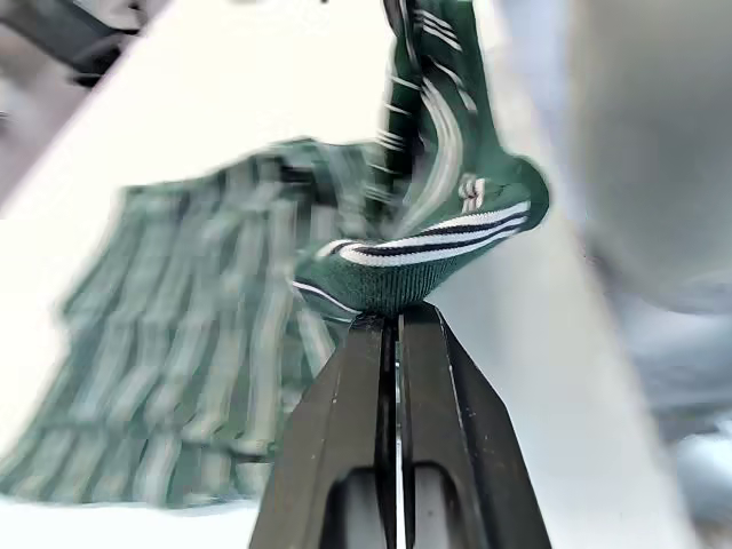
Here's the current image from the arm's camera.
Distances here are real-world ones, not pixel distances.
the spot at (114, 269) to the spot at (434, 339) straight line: 35.5 centimeters
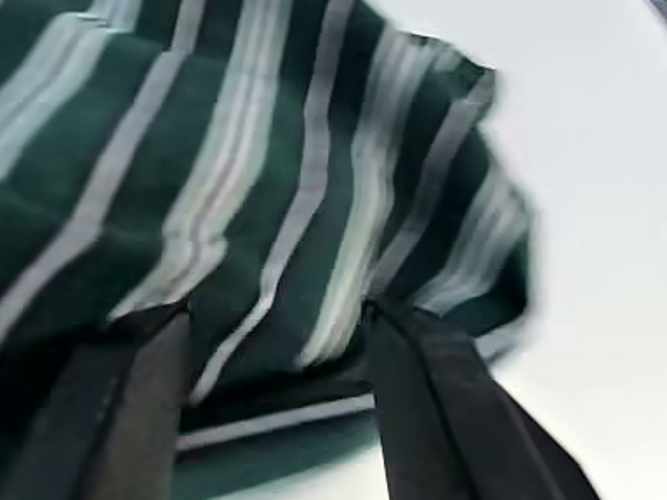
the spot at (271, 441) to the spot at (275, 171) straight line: 6.7 centimeters
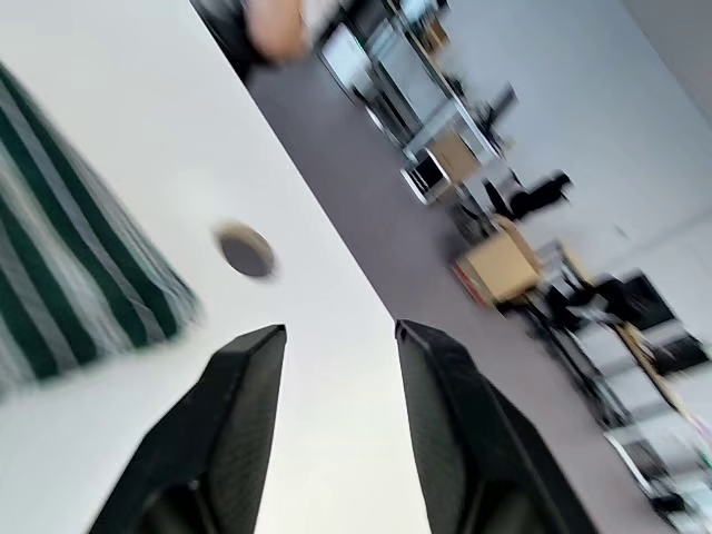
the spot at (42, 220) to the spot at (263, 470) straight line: 16.6 centimeters
